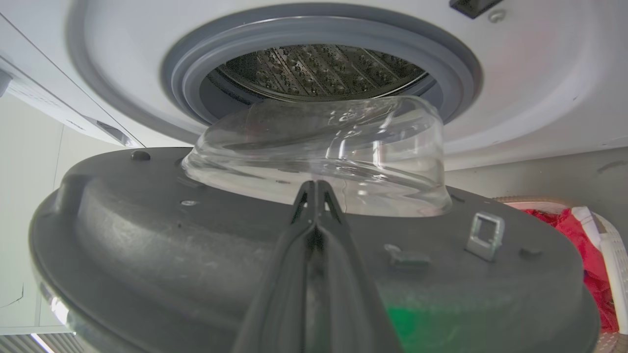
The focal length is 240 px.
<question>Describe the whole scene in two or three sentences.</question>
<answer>A white front-loading washing machine stands with its round door open, showing a bulging clear window set in a dark grey frame. A grey gripper points toward the door from the bottom of the view. At the right, a basket holds some red and white fabric.</answer>
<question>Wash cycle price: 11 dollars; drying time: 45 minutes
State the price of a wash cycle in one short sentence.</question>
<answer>A wash cycle costs 11 dollars.</answer>
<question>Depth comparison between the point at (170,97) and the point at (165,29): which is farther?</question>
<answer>The point at (170,97) is more distant.</answer>
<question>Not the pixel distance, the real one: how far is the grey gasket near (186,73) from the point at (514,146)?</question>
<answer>Best guess: 0.435 m.</answer>
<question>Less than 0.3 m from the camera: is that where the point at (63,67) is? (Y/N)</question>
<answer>Y</answer>
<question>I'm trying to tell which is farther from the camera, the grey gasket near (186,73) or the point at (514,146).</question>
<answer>It would be the point at (514,146).</answer>
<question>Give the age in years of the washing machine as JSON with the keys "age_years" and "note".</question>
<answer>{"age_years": null, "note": "The photo can't show how old the washing machine is, so I can't tell."}</answer>
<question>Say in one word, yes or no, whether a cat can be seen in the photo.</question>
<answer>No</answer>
